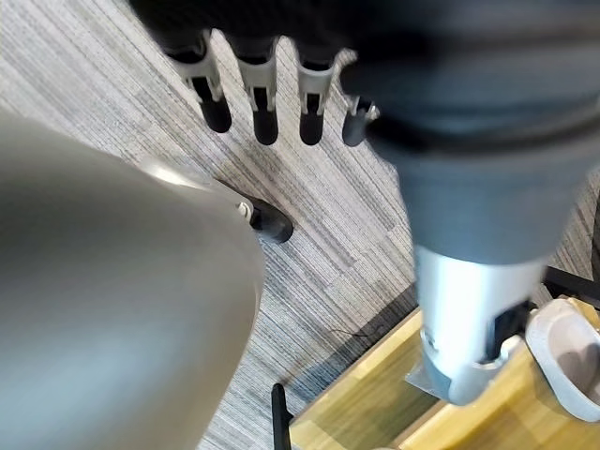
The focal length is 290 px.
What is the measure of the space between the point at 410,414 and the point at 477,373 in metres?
0.61

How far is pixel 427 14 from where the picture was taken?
52 millimetres

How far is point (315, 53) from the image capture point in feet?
0.33

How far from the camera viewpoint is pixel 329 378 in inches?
28.42

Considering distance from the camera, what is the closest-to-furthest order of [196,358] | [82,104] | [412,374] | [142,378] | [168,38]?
[168,38]
[142,378]
[196,358]
[82,104]
[412,374]

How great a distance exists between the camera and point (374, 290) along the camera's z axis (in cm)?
70.3

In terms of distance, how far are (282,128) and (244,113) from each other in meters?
0.08

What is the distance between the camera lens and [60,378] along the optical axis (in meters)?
0.09

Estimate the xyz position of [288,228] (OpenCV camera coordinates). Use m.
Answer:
(-0.037, -0.028, 0.609)

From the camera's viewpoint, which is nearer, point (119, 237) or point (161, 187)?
point (119, 237)

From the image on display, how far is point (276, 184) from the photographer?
0.61 metres

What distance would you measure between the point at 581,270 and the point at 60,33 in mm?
1334

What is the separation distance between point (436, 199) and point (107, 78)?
651mm

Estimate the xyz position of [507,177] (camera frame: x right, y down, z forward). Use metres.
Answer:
(0.047, -0.015, 0.069)

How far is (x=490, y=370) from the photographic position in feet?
0.46

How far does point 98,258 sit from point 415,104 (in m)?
0.11

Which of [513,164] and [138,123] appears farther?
[138,123]

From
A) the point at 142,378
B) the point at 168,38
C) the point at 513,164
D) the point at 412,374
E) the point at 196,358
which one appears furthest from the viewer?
the point at 412,374

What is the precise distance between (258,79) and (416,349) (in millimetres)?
638

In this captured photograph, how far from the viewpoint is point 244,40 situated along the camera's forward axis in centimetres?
9.4

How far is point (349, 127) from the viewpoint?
0.487 feet

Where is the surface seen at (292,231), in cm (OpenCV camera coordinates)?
(-3.1, -2.3, 63.0)

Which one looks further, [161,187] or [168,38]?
[161,187]
